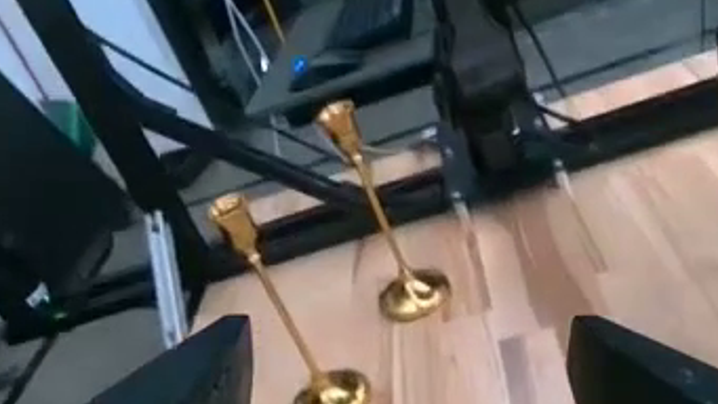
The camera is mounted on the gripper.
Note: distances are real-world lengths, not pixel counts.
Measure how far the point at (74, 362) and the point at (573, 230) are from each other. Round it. Somewhere around 2.3 m.
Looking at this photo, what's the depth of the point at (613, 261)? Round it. Somewhere near 0.6 m.
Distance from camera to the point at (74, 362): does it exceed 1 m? Yes.
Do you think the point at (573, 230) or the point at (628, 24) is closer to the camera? I'd say the point at (573, 230).
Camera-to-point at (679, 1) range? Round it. It's 3.2 m away.
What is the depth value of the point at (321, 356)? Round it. 0.6 m or so.
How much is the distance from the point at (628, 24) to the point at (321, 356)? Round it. Somewhere around 3.1 m.
